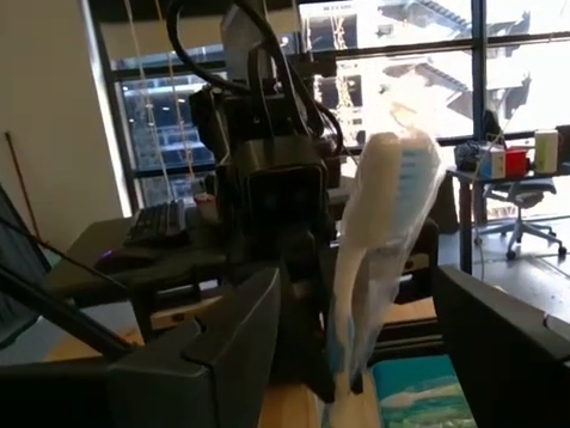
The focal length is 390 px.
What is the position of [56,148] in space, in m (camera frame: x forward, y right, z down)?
(3.246, -1.786, -0.515)

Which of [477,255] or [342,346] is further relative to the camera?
[477,255]

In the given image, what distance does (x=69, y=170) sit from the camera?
329.1 centimetres

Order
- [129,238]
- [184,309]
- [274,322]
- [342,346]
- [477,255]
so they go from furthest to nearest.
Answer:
[477,255]
[129,238]
[184,309]
[342,346]
[274,322]

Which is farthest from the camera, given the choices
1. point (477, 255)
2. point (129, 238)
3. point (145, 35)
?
point (145, 35)

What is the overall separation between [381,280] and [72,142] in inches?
141.88

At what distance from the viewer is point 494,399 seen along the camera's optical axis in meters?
0.072

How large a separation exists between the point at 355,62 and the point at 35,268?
2908 mm

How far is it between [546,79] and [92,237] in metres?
3.626

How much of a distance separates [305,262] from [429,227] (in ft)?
0.263

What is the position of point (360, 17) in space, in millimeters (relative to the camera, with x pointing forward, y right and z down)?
(3148, 629, -1632)

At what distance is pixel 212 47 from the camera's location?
3050 mm

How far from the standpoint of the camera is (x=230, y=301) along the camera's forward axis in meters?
0.083

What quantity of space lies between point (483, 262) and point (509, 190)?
1.906 ft

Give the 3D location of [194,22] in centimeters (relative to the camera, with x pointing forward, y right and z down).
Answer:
(303.0, -68.4, -146.6)

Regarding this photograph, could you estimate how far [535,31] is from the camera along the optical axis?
3.020 metres

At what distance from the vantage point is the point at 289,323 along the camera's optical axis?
184 mm

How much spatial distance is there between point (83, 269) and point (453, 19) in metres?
3.370

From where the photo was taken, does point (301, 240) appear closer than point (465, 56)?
Yes

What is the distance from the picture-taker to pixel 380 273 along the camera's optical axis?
12.1 centimetres

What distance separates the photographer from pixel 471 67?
3.143 metres

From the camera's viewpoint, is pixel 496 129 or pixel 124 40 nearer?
pixel 496 129

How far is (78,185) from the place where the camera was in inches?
130.83
